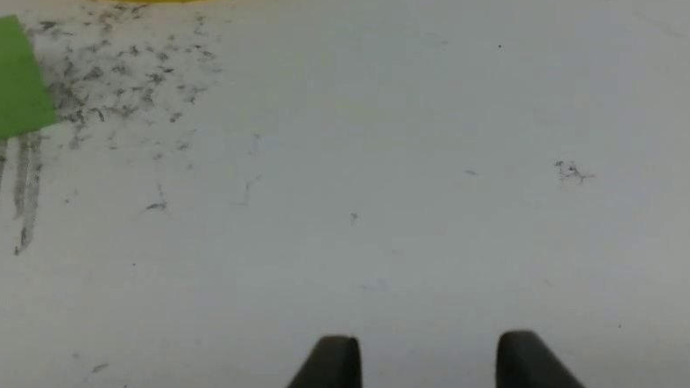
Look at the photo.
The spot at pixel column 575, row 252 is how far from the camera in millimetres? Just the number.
294

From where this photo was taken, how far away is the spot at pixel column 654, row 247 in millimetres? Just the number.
296

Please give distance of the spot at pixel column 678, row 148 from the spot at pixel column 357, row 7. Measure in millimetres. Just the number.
177

